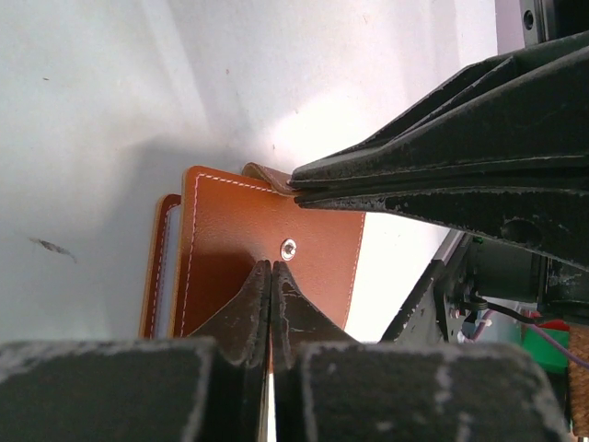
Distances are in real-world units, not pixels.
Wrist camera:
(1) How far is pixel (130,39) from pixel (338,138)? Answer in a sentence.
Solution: My estimate is 0.133 metres.
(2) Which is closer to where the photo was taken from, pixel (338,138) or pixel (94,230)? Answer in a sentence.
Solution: That's pixel (94,230).
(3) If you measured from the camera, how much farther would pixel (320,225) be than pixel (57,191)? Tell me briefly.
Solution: 0.060 metres.
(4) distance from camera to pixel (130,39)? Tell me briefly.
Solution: About 0.128 metres from the camera.
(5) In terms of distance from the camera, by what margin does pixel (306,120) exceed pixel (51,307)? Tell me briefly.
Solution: Something like 0.096 metres.
